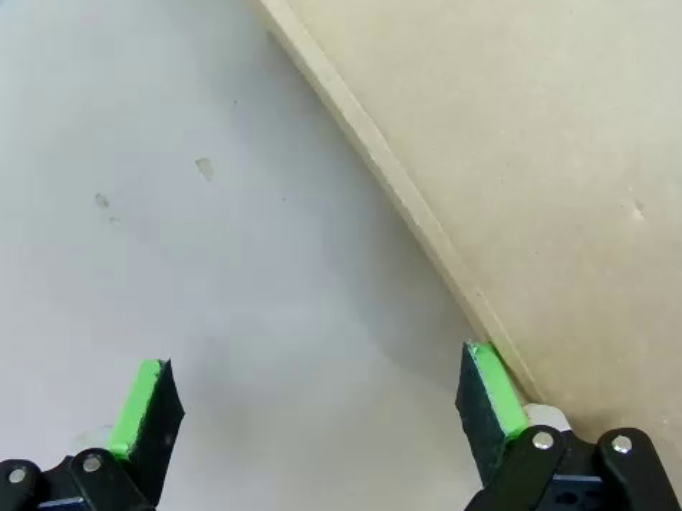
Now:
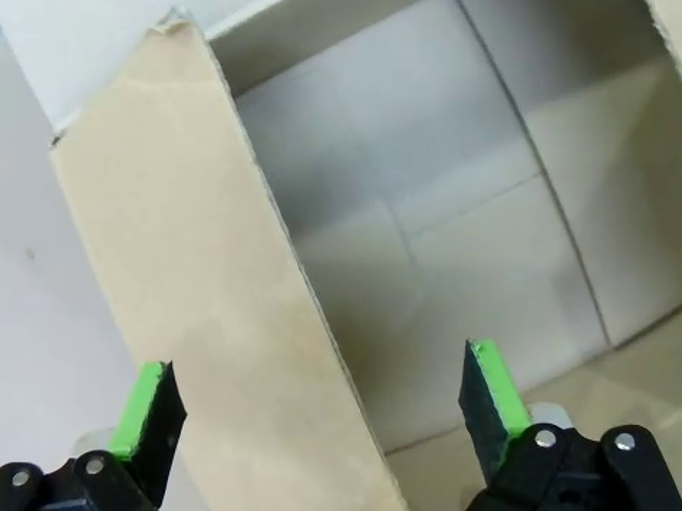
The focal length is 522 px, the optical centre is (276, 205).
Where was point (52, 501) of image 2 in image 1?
on the gripper
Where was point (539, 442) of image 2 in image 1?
on the gripper
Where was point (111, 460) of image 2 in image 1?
on the gripper
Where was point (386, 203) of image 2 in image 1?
hidden
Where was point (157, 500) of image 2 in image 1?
on the gripper
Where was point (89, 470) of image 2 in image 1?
on the gripper
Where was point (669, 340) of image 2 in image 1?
out of view
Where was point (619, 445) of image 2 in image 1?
on the gripper
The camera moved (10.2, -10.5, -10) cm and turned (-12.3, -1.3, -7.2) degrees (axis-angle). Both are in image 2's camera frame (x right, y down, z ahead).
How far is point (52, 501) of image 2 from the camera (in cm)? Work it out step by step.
Same point in image 1: it moves with the camera, so can't triangulate
Depth ≈ 8.7 cm
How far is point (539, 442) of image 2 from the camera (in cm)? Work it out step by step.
Same point in image 1: it moves with the camera, so can't triangulate
Depth ≈ 8.9 cm
